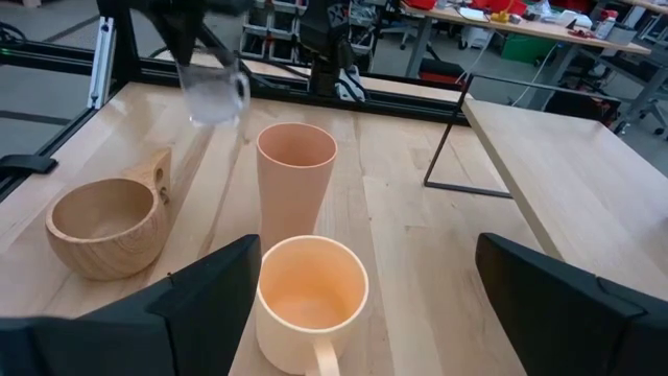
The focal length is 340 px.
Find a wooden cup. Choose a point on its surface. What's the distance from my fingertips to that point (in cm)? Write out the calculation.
Where the fingertips would meet: pixel (368, 247), depth ~ 10.9 cm
Wooden cup: pixel (108, 219), depth ~ 34.9 cm
Ahead = object depth - fingertip depth = 34.9 - 10.9 = 24.0 cm
Right of the fingertips ~ -24.9 cm
Down from the fingertips ~ 1.3 cm
Distance = sqrt(ahead**2 + right**2 + down**2) = sqrt(24.0**2 + (-24.9)**2 + 1.3**2) = 34.6 cm
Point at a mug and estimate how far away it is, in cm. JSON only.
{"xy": [311, 296], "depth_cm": 32.1}
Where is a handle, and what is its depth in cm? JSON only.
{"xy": [149, 172], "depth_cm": 35.1}
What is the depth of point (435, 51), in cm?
360.9
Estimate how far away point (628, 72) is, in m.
3.142
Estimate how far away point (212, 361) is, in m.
0.075
